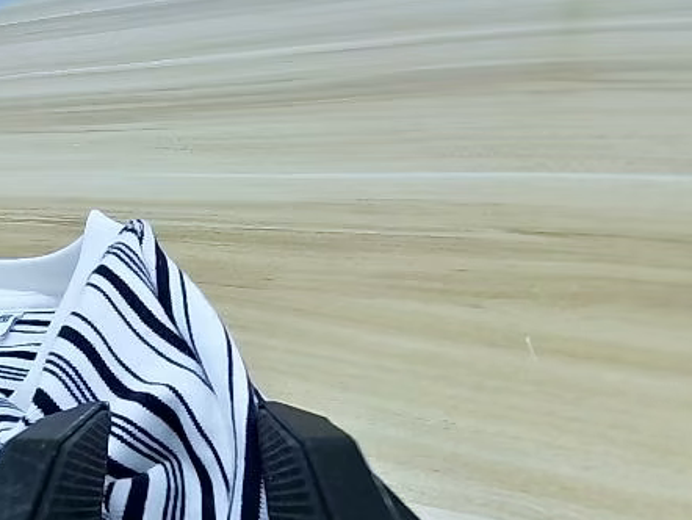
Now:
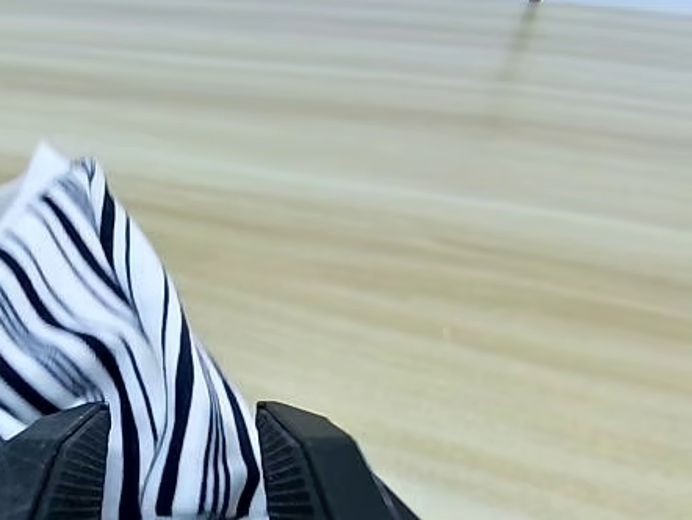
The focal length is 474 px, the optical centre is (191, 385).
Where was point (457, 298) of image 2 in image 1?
[540, 299]
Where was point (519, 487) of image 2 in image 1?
out of view
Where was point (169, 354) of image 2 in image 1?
[237, 402]
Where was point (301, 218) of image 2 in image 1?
[358, 225]
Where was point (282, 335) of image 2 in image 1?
[349, 364]
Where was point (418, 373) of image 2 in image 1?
[500, 394]
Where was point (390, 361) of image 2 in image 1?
[468, 382]
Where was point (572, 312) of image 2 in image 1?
[674, 301]
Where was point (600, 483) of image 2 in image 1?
out of view
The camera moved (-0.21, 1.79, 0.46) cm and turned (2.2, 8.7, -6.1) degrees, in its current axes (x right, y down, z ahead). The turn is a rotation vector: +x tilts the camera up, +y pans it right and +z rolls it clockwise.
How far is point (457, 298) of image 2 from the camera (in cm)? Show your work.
In image 1: (540, 299)
Lens distortion: small
With the camera's turn undone = (540, 299) rotated by (-2.2, -8.7, 6.1) degrees = (444, 355)
Shift in y = 355 − 298 = 57 px
Pixels from centre = 355 − 385 = -30 px
Depth = (focal length × move down − pixels from centre × move ahead) / shift = (474 × 1.79 − (-30) × 0.46) / 57 = (848.46 − (-13.8)) / 57 = 862.26 / 57 = 15.1 cm
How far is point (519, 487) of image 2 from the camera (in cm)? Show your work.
In image 1: out of view, so can't triangulate
Depth ≈ 10.3 cm
